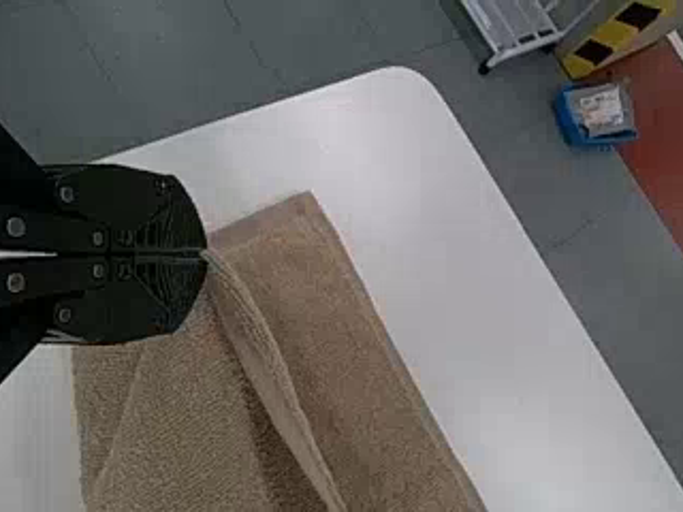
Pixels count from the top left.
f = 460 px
Given the point at [92, 466] and the point at [342, 342], return the one farther from the camera.
the point at [342, 342]

At what distance from the camera does the point at [521, 468] appear?
about 0.32 m

Depth order question: does the point at [216, 43] come after the point at [600, 122] going away from the camera?
no

Given 4 m, is the point at [532, 229] nearer the camera than that?
yes

